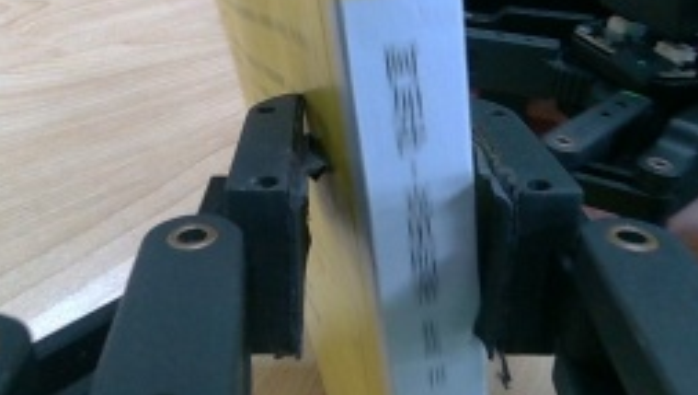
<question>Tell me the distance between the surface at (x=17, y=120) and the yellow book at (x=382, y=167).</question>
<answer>25.0 centimeters</answer>
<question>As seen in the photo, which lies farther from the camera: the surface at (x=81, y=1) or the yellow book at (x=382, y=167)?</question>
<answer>The surface at (x=81, y=1)</answer>
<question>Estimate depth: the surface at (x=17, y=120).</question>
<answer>27.5 centimeters</answer>
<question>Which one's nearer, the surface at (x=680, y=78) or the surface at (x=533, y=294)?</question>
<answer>The surface at (x=533, y=294)</answer>
